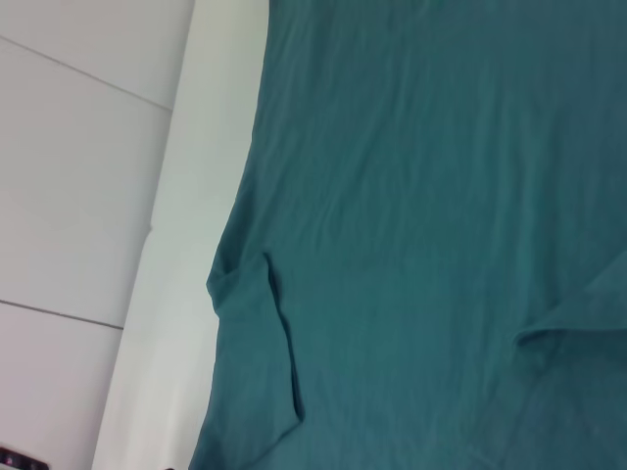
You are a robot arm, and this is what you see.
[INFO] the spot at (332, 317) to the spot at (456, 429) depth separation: 5.1 in.
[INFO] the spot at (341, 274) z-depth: 18.7 in.
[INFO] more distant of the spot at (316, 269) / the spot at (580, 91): The spot at (316, 269).
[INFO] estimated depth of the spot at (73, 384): 34.8 in.
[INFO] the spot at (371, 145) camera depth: 19.3 in.
